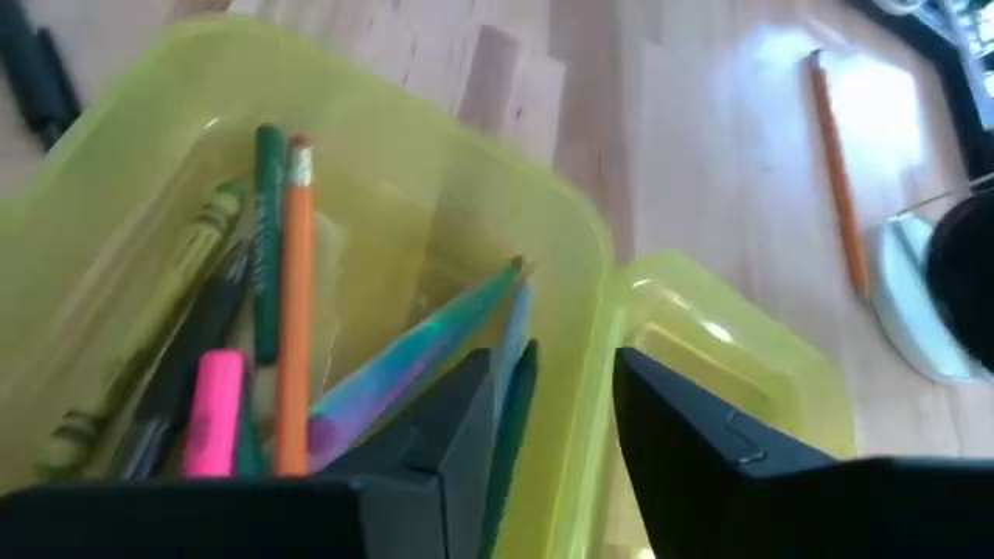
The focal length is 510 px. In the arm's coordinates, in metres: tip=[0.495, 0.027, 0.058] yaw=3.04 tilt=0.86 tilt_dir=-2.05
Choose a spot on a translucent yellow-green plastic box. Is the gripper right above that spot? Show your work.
Translucent yellow-green plastic box: at (590, 266)
Spot straight below the gripper: (462, 411)
Error right in the picture ≈ 0.035 m
Error up in the picture ≈ 0.048 m
Picture right, in the arm's axes = (cos(yaw), sin(yaw)) = (cos(3.04), sin(3.04)) = (-0.995, 0.101)
Picture up, in the arm's axes = (-sin(yaw), cos(yaw)) = (-0.101, -0.995)
Move = error right · picture right + error up · picture up = 0.035 · (-0.995, 0.101) + 0.048 · (-0.101, -0.995) = (-0.040, -0.044) m
Target = tip + move = (0.495, 0.027) + (-0.040, -0.044) = (0.455, -0.017) m
Length of the move = √((-0.040)² + (-0.044)²) = 0.059 m
Lined up (within 0.02 m)? 0.059 ≥ 0.02, so no
